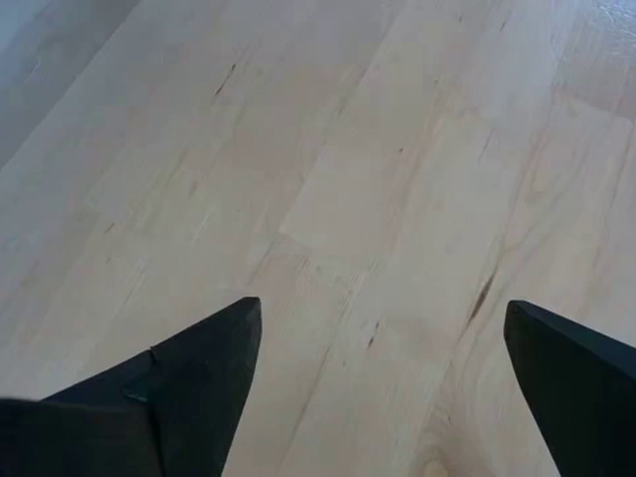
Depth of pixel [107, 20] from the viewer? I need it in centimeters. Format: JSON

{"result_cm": 25.2}

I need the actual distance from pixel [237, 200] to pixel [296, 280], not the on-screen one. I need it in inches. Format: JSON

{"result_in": 1.9}

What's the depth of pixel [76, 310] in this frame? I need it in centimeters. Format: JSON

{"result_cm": 19.5}

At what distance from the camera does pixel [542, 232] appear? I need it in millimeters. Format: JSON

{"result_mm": 197}

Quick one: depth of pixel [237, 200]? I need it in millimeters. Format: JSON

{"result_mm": 210}

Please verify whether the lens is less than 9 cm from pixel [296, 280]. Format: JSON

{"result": false}

